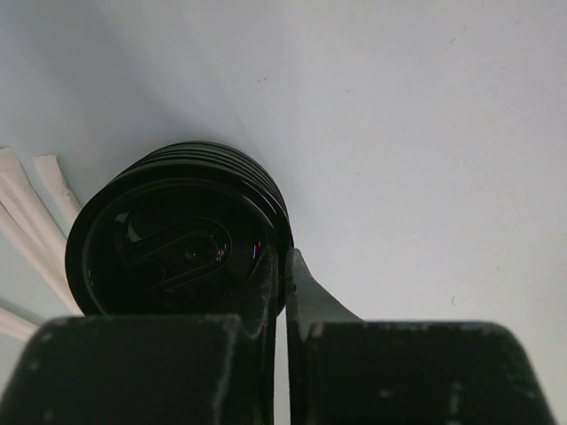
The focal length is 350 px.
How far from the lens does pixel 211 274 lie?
159 millimetres

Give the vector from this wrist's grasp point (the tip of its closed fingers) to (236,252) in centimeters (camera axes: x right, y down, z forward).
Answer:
(-2.1, -0.1, 0.9)

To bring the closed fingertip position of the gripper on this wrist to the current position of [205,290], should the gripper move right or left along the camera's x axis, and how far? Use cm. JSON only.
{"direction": "left", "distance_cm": 3.6}

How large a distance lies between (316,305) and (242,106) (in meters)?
0.122

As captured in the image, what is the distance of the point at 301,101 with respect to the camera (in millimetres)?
174

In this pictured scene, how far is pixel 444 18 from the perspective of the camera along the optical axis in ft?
0.520

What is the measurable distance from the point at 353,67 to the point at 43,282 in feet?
0.749

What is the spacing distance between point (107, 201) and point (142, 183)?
0.56 inches

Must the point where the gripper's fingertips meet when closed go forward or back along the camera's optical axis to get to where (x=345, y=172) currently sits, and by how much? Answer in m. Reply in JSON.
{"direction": "forward", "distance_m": 0.041}

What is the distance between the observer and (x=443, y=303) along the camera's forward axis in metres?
0.229

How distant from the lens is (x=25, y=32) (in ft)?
0.529

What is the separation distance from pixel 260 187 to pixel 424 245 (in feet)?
0.401

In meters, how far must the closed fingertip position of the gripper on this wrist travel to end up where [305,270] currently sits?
0.035

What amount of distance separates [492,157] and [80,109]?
21.9 cm

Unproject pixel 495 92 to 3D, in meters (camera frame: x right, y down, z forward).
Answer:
(0.105, -0.062, 0.172)

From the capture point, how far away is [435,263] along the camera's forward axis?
0.707 ft

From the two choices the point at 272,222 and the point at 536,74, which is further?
the point at 536,74

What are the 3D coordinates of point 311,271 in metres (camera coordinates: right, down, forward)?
(0.016, 0.035, 0.218)

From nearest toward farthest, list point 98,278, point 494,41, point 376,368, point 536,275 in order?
point 376,368
point 98,278
point 494,41
point 536,275

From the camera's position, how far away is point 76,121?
0.178 metres

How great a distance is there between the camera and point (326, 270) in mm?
217

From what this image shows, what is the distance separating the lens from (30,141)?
18.3 cm

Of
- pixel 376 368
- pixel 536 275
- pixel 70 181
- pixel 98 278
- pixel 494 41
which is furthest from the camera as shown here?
pixel 536 275

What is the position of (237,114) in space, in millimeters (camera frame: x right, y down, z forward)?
(-25, -52, 177)

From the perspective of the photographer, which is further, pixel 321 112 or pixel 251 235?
pixel 321 112

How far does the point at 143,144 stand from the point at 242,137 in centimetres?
5.3
